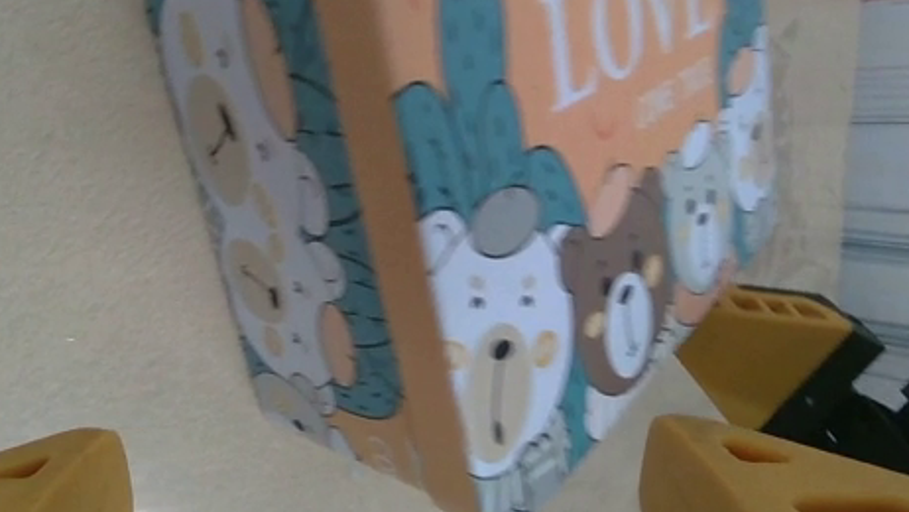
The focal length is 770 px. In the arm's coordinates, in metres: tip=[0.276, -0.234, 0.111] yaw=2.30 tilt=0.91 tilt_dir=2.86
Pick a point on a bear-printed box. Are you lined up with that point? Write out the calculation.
Bear-printed box: pixel (469, 95)
Where the gripper would land if it went straight down: (41, 330)
Gap right in the picture ~ 0.043 m
Gap up in the picture ~ 0.047 m
Picture right, in the arm's axes = (cos(yaw), sin(yaw)) = (cos(2.30), sin(2.30)) = (-0.666, 0.746)
Picture up, in the arm's axes = (-sin(yaw), cos(yaw)) = (-0.746, -0.666)
Move = gap right * picture right + gap up * picture up = 0.043 * (-0.666, 0.746) + 0.047 * (-0.746, -0.666) = (-0.064, 0.001) m
New position = tip + move = (0.276, -0.234) + (-0.064, 0.001) = (0.212, -0.233) m
Distance to move = sqrt((-0.064)**2 + 0.001**2) = 0.064 m
Lined up (within 0.02 m)? 0.064 >= 0.02, so no
